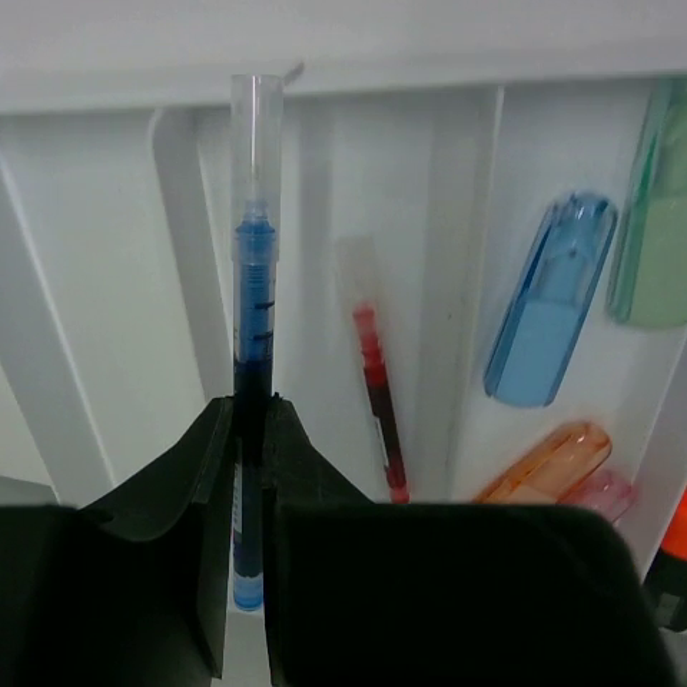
Would it be wrong to deny that the green highlighter at (x=674, y=213) is to the left of the blue highlighter at (x=547, y=311), from the camera's perspective?
A) yes B) no
=> B) no
For someone being photographed and looking back at this camera, is the blue highlighter at (x=547, y=311) on their right or left?
A) right B) left
=> B) left
If this image were split down the middle into two tiles, which tile would hold the green highlighter at (x=674, y=213), left or right?
A) right B) left
=> A) right
